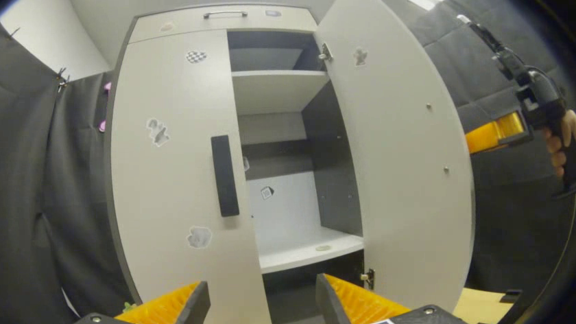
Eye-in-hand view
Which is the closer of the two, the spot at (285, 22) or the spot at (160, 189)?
The closer one is the spot at (160, 189).

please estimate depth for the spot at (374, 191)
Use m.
Estimated at 0.434 m.

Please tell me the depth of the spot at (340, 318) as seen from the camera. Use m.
Roughly 0.084 m.

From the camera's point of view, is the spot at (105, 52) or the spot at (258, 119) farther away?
The spot at (105, 52) is further away.

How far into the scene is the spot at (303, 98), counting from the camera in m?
0.664 m or so.

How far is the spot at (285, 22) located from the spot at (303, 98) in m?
Best guess: 0.274 m.

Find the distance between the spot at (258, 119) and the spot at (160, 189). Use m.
Estimated: 0.447 m.

